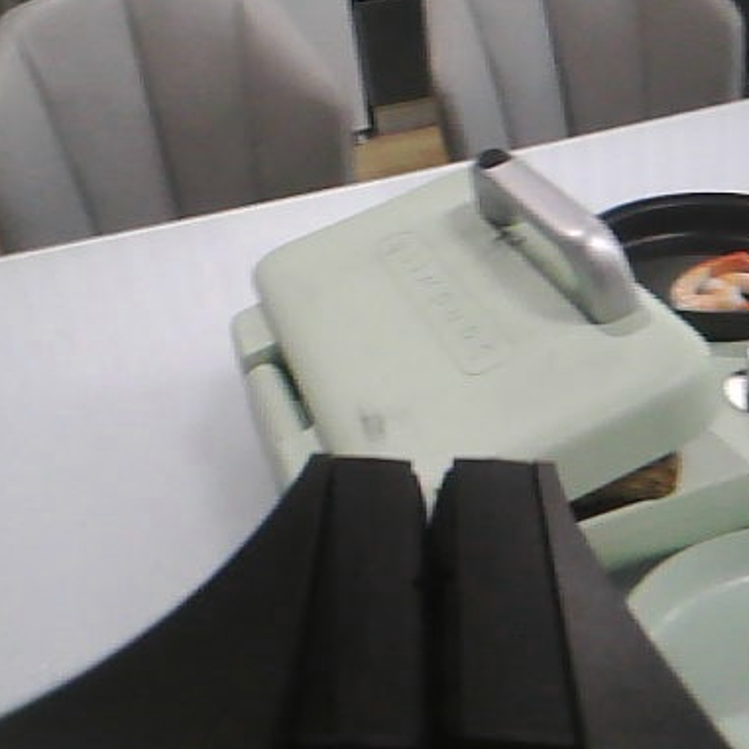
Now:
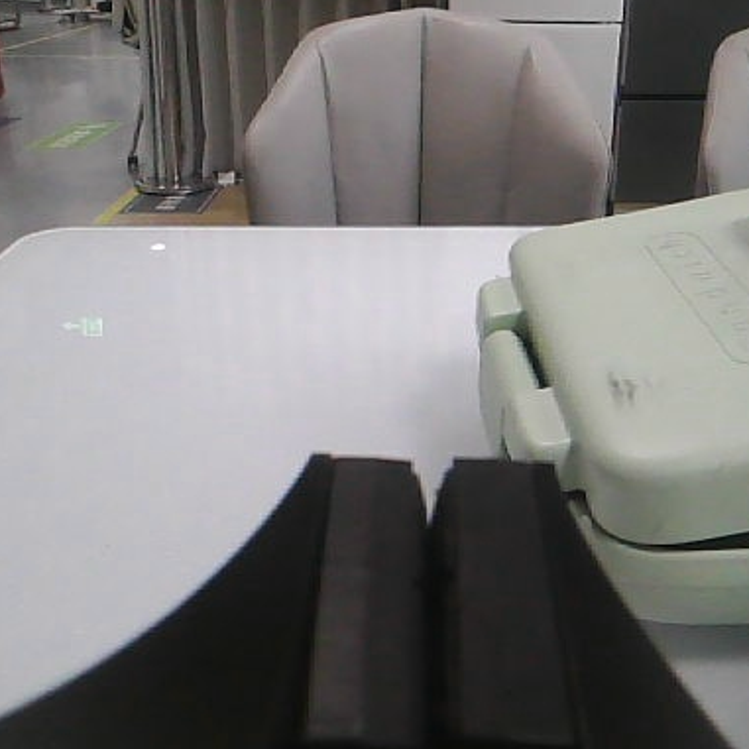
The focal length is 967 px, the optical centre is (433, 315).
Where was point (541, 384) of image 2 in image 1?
[306, 422]
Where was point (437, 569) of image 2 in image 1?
on the gripper
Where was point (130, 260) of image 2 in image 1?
out of view
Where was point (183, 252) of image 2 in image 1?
out of view
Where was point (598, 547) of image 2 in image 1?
hidden
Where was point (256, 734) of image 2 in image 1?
on the gripper
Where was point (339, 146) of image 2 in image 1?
[65, 134]
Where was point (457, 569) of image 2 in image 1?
on the gripper
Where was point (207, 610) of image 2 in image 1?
on the gripper
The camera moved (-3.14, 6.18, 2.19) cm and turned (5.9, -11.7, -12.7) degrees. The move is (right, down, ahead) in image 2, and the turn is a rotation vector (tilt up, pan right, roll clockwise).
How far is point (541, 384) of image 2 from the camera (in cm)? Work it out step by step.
Match in image 1: (306, 422)
Lens distortion: small
With the camera's turn undone = (306, 422) rotated by (-5.9, 11.7, 12.7) degrees = (471, 513)
Disparity in y = 513 - 384 = 129 px
Pixels from centre = 513 - 315 = 198 px
Depth = (focal length * move down - pixels from centre * move ahead) / disparity = (967 * 6.18 - 198 * 2.19) / 129 = (5976.06 - 433.62) / 129 = 5542.44 / 129 = 43.0 cm
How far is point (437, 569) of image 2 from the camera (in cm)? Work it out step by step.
Match in image 1: it moves with the camera, so can't triangulate
Estimated depth ≈ 9.6 cm
